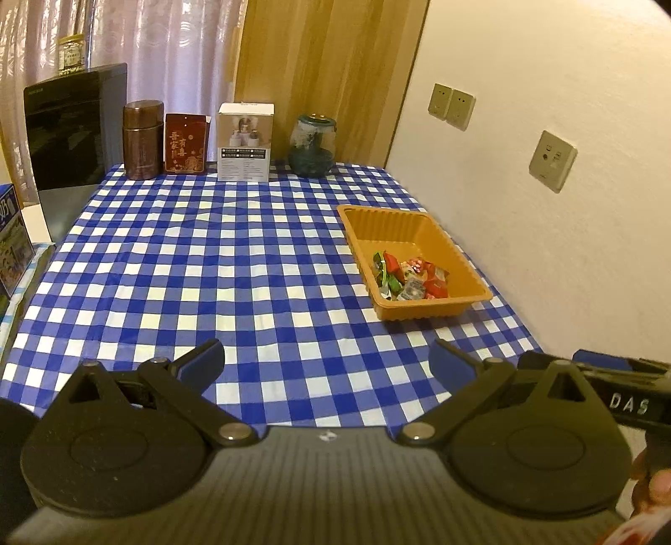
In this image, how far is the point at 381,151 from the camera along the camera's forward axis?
3.167 feet

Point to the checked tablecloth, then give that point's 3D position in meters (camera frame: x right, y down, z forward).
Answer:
(209, 260), at (-0.198, -0.008, 0.510)

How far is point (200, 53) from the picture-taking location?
120.8 centimetres

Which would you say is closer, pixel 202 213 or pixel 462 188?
pixel 202 213

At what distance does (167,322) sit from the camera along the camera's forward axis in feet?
1.28

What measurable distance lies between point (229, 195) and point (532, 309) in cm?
69.1

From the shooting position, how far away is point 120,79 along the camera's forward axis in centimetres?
76.0

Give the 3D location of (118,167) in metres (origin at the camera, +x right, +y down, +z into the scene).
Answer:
(-0.585, -0.277, 0.715)

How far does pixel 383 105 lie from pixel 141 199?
2.395 ft

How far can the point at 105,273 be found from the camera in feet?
1.40

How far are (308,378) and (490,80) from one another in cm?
69.2

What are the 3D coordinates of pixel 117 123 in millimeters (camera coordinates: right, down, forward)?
(-709, -481, 811)

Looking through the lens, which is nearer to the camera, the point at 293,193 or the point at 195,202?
the point at 195,202

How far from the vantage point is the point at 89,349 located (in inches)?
12.48

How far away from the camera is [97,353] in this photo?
12.49 inches

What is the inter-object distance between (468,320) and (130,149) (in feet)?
2.75

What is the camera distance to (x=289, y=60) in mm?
705

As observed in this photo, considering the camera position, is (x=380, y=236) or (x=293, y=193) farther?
(x=293, y=193)
